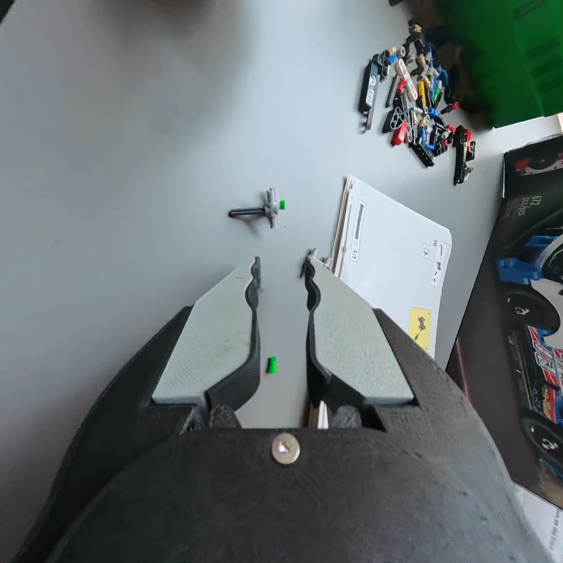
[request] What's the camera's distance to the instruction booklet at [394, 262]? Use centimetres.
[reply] 25.5
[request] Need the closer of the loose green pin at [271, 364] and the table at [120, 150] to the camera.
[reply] table
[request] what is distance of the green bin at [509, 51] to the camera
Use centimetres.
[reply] 26.1
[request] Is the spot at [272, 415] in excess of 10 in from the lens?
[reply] No.
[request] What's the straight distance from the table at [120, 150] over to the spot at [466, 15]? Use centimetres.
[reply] 36.8
